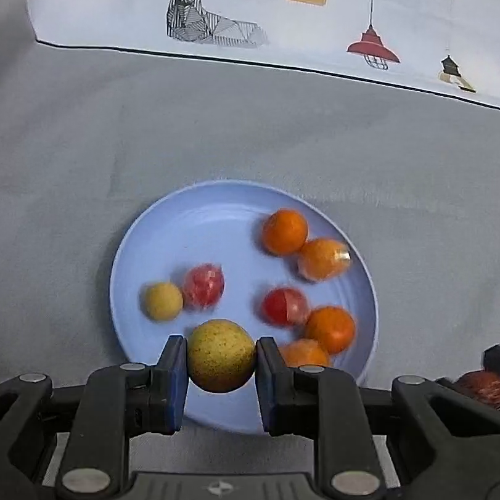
> which way does the small yellow fruit @ (162,301) move in the image to get to the light blue plate @ (200,218), up or down?
Up
> Is a finger opening of 14 mm too small for the small yellow fruit @ (162,301)?
Yes
> depth check: moving the light blue plate @ (200,218) to the speckled yellow-green fruit @ (220,354), does it go closer to the camera or farther from it?
Closer
> Which way does the speckled yellow-green fruit @ (220,354) need to move relative to the camera to reach the small yellow fruit @ (162,301), farther or closer?
Farther
> Toward the speckled yellow-green fruit @ (220,354) in the image: is the light blue plate @ (200,218) moved up or down?
Down
